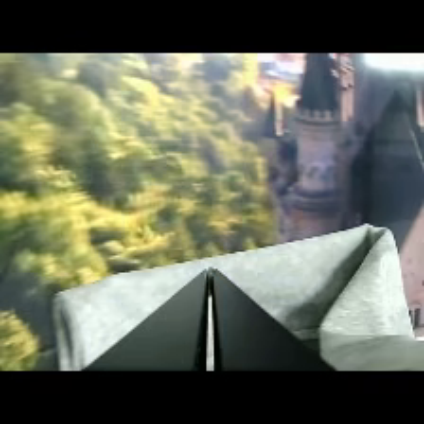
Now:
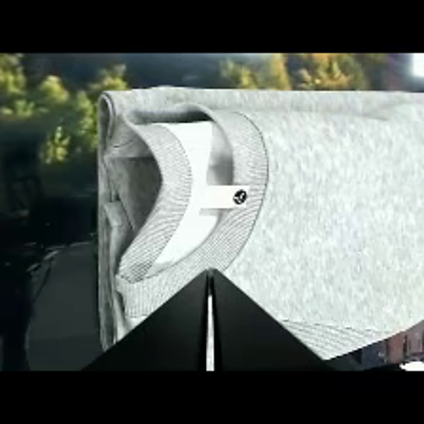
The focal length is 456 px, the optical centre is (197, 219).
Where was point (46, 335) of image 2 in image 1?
out of view
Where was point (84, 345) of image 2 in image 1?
out of view
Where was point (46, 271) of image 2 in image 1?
out of view
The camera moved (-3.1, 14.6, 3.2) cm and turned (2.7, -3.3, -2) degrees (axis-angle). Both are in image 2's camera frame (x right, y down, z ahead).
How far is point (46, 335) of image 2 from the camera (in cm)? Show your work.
Match in image 1: out of view, so can't triangulate
Depth by eye ≈ 29.0 cm
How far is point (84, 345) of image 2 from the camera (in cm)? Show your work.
Match in image 1: out of view, so can't triangulate
Depth by eye ≈ 30.0 cm
